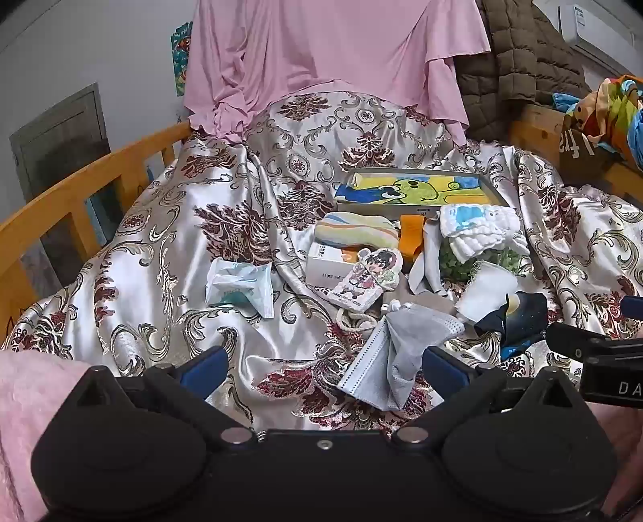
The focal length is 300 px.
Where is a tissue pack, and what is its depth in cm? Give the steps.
Position in the image: (237, 285)
Endpoints: (205, 285), (273, 291)
Apparent size = sqrt((273 - 205)^2 + (291 - 285)^2) = 68 px
Real size ≈ 7.9 cm
Depth = focal length * real size / apparent size = 300 * 7.9 / 68 = 34.9 cm
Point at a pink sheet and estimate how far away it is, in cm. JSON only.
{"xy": [330, 52], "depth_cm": 98.1}
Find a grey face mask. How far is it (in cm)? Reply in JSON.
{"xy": [398, 353], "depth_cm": 19.7}
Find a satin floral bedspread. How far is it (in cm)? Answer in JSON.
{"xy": [161, 249], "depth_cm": 36.9}
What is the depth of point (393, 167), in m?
0.81
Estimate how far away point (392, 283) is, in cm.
32.2
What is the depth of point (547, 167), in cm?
58.2
